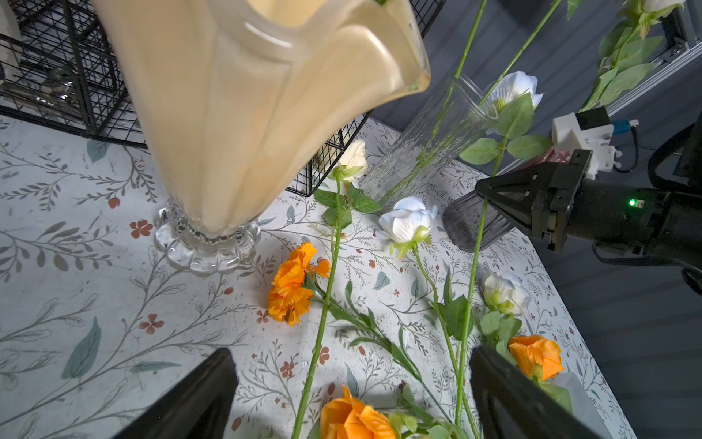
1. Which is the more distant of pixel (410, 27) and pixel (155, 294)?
pixel (155, 294)
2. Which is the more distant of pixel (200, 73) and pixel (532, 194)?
pixel (532, 194)
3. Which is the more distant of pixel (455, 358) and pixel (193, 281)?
pixel (455, 358)
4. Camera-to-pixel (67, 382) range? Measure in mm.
154
